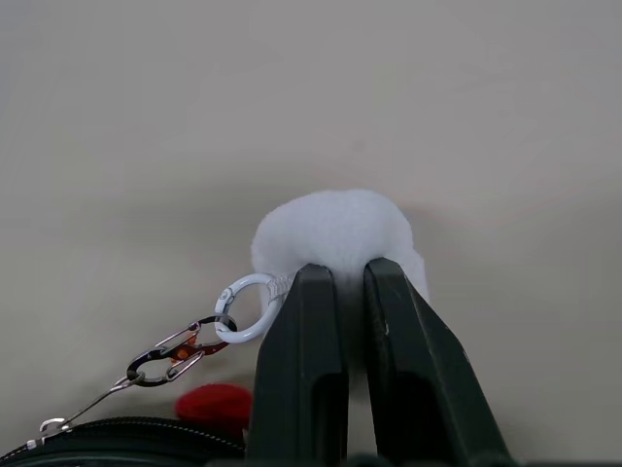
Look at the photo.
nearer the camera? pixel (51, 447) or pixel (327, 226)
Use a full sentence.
In the depth comparison of pixel (51, 447) and pixel (327, 226), the closer one is pixel (327, 226).
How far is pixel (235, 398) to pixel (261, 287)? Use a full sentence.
The distance of pixel (235, 398) from pixel (261, 287) is about 0.037 meters.
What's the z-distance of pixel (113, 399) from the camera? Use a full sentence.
As far as I can tell, pixel (113, 399) is 0.126 meters from the camera.
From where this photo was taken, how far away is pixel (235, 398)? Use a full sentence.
The z-distance from the camera to pixel (235, 398) is 0.115 meters.
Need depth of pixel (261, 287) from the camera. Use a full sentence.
The distance from the camera to pixel (261, 287) is 0.108 meters.
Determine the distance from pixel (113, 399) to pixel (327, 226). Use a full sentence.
The straight-line distance between pixel (113, 399) and pixel (327, 226) is 0.097 meters.
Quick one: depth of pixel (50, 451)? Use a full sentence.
In this image, the depth of pixel (50, 451) is roughly 0.114 meters.
